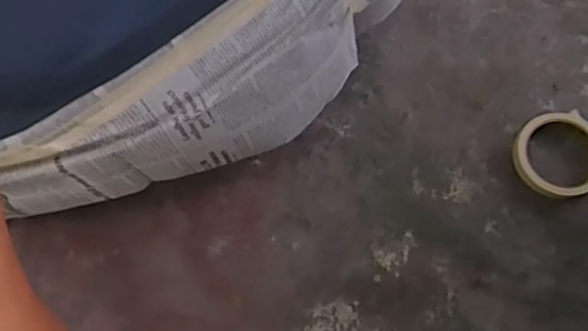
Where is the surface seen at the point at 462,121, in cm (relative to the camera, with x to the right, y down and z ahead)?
(19.3, -5.1, 67.1)

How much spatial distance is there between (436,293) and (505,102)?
236 millimetres

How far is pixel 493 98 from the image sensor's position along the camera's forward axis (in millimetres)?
680

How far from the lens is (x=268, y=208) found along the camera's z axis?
2.161 feet

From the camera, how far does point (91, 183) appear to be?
21.72 inches

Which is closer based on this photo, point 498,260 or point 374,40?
point 498,260

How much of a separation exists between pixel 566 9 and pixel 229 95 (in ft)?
1.515

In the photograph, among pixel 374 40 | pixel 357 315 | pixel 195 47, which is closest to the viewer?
pixel 195 47

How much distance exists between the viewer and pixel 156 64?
0.493 metres

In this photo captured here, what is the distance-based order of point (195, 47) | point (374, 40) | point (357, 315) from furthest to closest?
point (374, 40) > point (357, 315) > point (195, 47)

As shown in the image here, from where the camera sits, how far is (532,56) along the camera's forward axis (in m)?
0.703

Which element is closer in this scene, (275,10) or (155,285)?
(275,10)

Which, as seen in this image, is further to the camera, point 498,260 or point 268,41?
point 498,260

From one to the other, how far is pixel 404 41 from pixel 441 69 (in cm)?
5.6

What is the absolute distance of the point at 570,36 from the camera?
70.9cm

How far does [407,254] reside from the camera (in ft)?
2.097

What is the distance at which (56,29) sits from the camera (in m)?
0.435

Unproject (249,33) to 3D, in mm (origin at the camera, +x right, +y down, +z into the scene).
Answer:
(-39, -117, 511)

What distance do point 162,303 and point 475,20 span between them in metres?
0.501

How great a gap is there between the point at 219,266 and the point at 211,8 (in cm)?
28.7

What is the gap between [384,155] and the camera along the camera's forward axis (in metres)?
0.662

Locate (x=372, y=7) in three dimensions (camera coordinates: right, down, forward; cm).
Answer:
(8.4, -16.9, 61.6)

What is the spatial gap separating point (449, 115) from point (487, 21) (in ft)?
0.473
